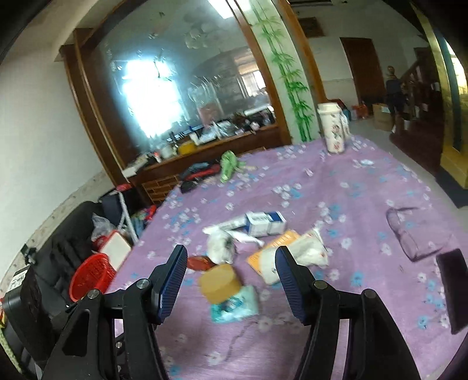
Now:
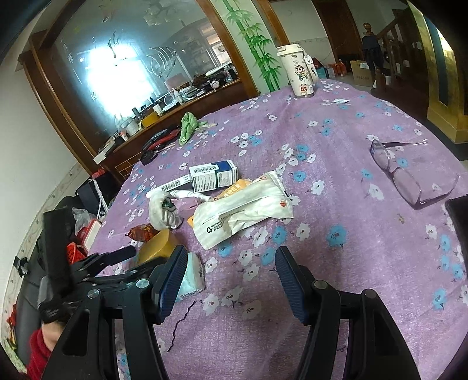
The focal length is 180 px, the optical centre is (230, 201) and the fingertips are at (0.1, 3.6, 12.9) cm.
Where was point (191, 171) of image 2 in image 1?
[249, 218]
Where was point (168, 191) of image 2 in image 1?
[225, 230]
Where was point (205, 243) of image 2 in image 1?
[269, 281]
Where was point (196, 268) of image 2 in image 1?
[254, 297]
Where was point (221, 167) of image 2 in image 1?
[274, 218]
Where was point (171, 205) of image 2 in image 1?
[231, 245]
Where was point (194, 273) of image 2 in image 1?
[255, 301]
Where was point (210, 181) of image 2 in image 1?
[264, 229]
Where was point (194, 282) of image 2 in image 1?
[252, 308]
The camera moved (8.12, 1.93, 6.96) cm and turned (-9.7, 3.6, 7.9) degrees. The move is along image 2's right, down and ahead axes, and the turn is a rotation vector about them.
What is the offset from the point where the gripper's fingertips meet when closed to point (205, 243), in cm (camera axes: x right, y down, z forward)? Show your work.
In image 1: (269, 281)
Lens distortion: too large to triangulate
Estimated depth ≈ 19.3 cm
Right of the camera ≈ -2.8 cm
Down from the camera ≈ 4.7 cm
From the fingertips = (right, down, depth) - fingertips = (-2.8, 4.7, 19.3) - (0.1, 3.6, 12.9) = (-2.9, 1.1, 6.4) cm
Would the fingertips close on that exact spot? no
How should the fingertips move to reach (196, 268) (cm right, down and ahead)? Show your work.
In image 1: (254, 297)
Lens distortion: too large to triangulate
Estimated depth ≈ 20.2 cm
Right of the camera ≈ -4.1 cm
Down from the camera ≈ 8.0 cm
From the fingertips = (right, down, depth) - fingertips = (-4.1, 8.0, 20.2) - (0.1, 3.6, 12.9) = (-4.2, 4.4, 7.3) cm
Would the fingertips close on that exact spot? no
